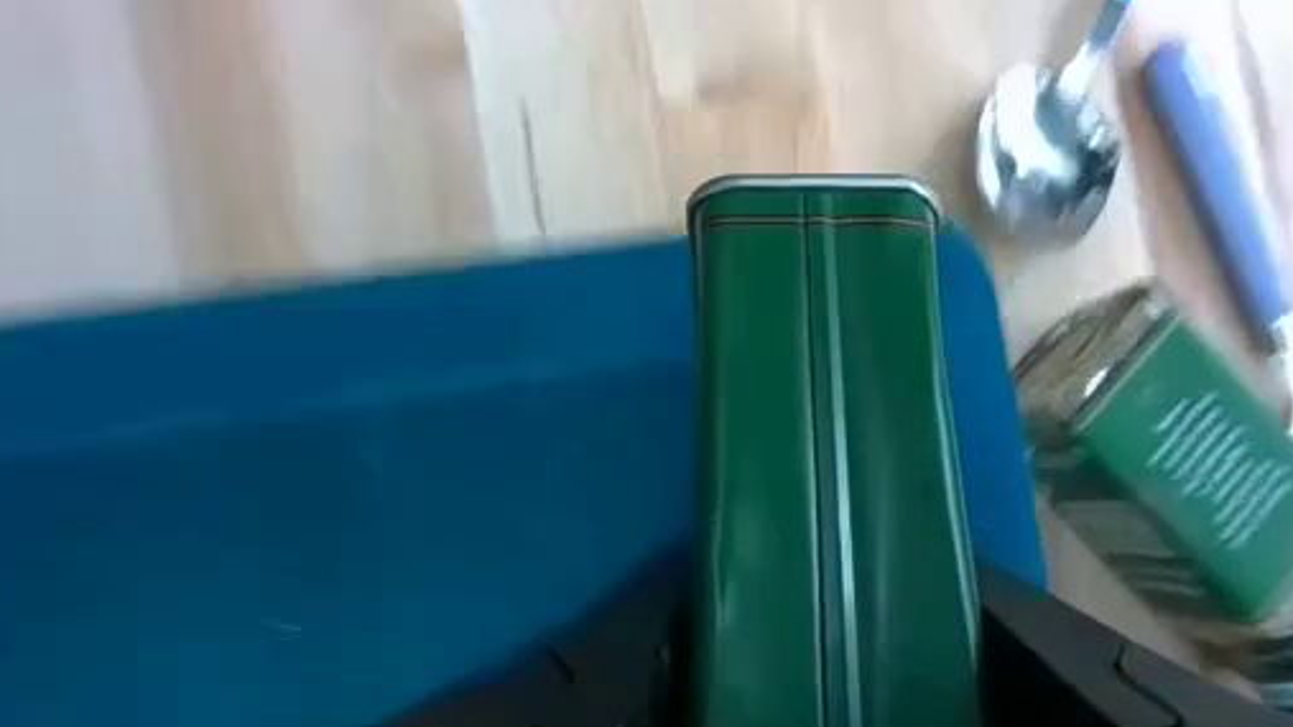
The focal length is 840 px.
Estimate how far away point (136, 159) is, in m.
0.197
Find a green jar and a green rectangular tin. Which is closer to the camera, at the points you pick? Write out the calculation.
Green jar: pixel (1197, 475), depth ≈ 18.8 cm
Green rectangular tin: pixel (832, 450), depth ≈ 8.2 cm
Depths: 8.2 < 18.8
Answer: green rectangular tin
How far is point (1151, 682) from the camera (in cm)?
6.7
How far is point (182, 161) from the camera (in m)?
0.199
